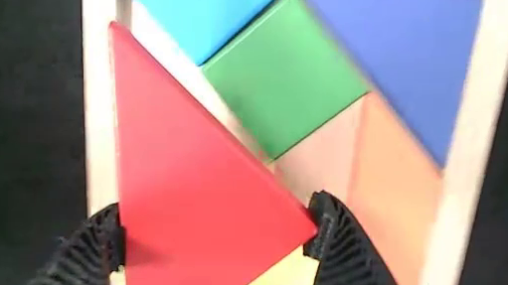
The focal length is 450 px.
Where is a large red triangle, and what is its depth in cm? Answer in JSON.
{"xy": [186, 218], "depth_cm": 12.3}
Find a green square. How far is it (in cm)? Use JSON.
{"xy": [287, 73], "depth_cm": 13.5}
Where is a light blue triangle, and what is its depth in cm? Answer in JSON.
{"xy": [203, 10], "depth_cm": 13.5}
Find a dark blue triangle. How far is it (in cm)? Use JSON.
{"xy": [405, 49], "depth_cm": 13.2}
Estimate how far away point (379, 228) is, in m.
0.147
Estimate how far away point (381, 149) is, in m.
0.140
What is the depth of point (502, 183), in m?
0.141
